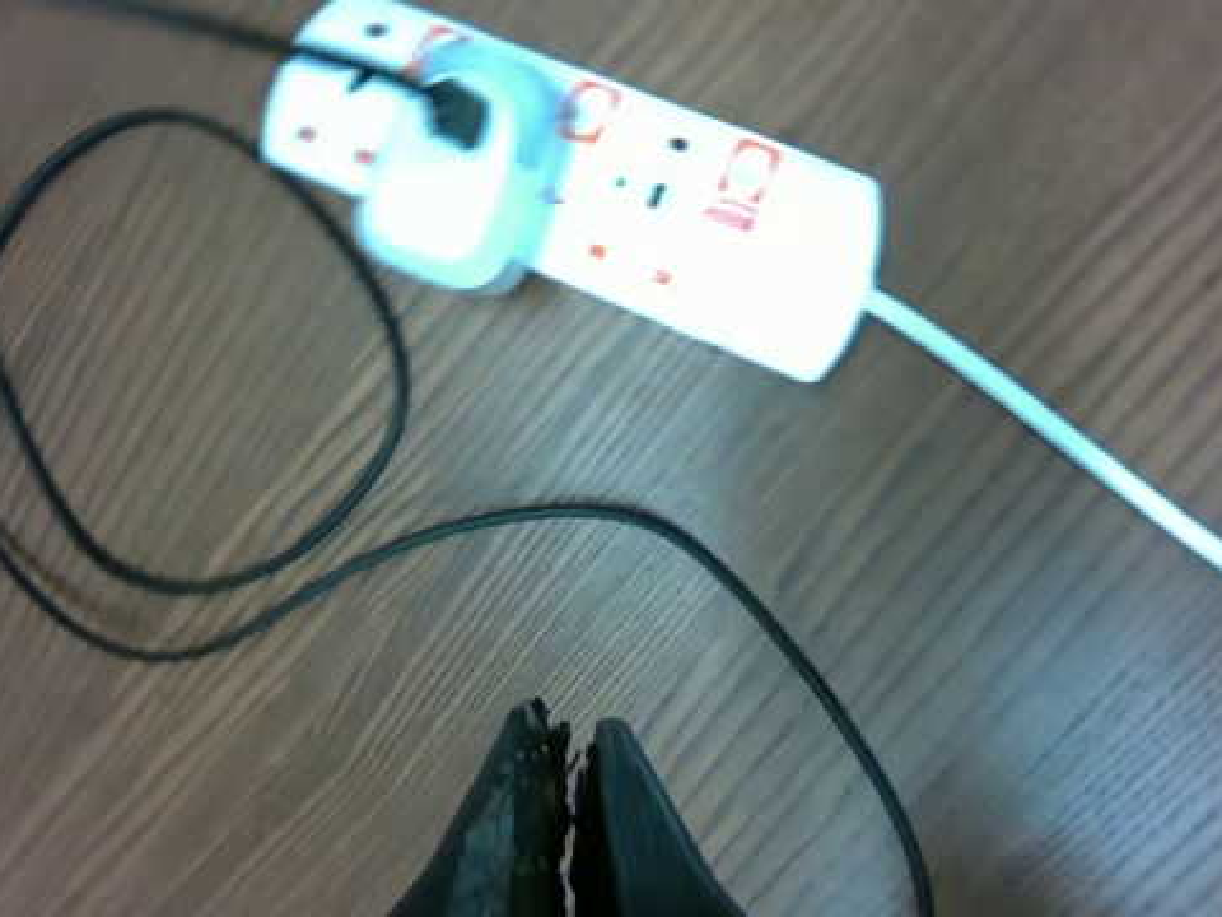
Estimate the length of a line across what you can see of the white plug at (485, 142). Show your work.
Real size ≈ 6.8 cm
Edges: (420, 279), (524, 64)
Size in the image = √((524 - 420)² + (279 - 64)²) = 239 px
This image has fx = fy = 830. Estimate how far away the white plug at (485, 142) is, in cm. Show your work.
Depth = focal length × real size / size in the image = 830 × 6.8 / 239 = 23.6 cm
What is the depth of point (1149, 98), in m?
0.252
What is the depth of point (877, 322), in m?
0.271
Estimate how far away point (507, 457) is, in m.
0.298
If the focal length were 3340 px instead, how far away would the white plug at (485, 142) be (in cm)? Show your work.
Depth = focal length × real size / size in the image = 3340 × 6.8 / 239 = 95.0 cm
